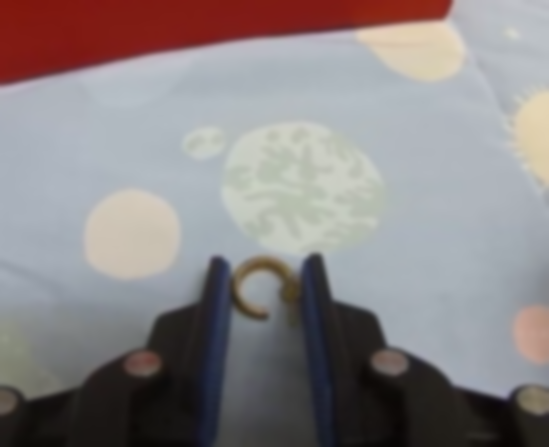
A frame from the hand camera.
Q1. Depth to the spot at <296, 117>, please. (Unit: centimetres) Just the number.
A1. 16.3

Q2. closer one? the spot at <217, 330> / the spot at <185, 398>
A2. spot at <185, 398>

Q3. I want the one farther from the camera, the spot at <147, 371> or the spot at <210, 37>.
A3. spot at <210, 37>

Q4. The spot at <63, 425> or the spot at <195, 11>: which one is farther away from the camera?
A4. spot at <195, 11>

